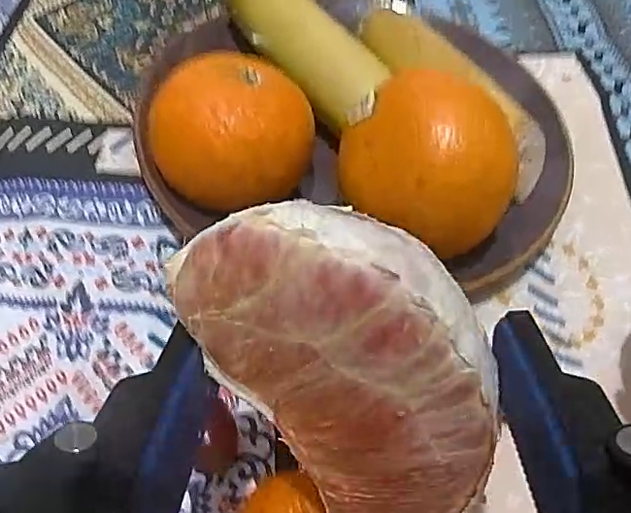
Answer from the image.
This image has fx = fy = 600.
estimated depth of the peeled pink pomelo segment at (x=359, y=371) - 102 mm
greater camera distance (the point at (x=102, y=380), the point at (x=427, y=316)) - The point at (x=102, y=380)
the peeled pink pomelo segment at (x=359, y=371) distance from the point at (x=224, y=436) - 92 mm
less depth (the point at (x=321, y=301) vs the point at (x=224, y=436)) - The point at (x=321, y=301)
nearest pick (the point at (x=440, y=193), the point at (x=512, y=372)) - The point at (x=512, y=372)
